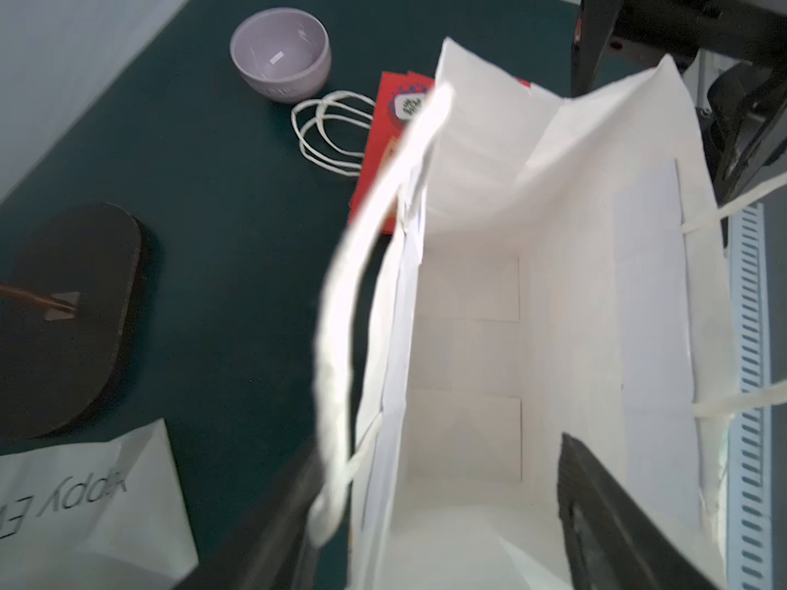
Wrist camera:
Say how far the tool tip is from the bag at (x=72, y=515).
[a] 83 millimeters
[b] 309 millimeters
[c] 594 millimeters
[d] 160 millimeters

[b]

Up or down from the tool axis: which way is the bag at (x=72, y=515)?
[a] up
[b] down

[b]

